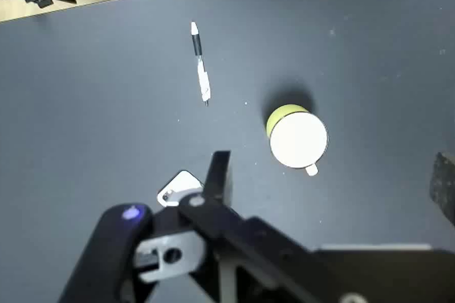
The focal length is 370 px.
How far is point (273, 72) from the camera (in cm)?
65.0
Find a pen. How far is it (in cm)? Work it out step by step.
Pixel: (204, 84)
Edge pixels: (192, 21), (208, 105)
Apparent size = sqrt((208 - 192)^2 + (105 - 21)^2) = 86 px
Physical size: about 14.2 cm
Distance = focal length * physical size / apparent size = 370 * 14.2 / 86 = 61.1 cm
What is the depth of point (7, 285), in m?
0.693
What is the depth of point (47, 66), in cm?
60.2
